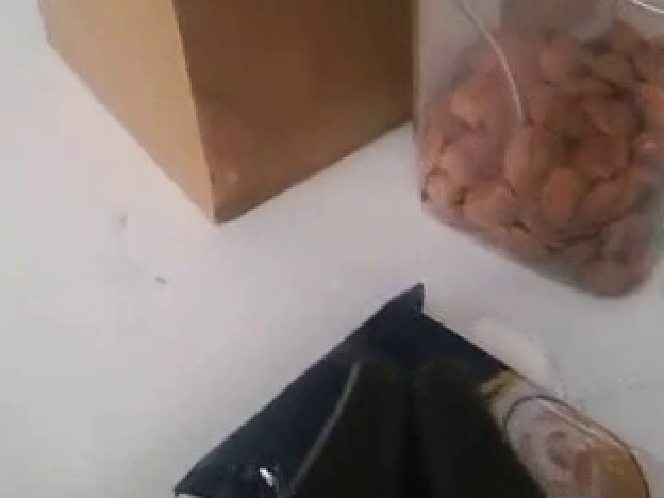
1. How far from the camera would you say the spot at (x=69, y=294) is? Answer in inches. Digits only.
14.4
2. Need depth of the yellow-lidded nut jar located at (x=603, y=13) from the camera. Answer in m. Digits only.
0.280
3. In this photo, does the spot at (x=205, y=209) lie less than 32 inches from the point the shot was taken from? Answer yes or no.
yes
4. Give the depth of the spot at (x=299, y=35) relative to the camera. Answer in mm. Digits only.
352
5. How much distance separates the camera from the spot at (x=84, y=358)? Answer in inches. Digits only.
13.7
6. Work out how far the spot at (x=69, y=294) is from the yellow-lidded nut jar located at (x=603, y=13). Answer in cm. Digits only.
20.1
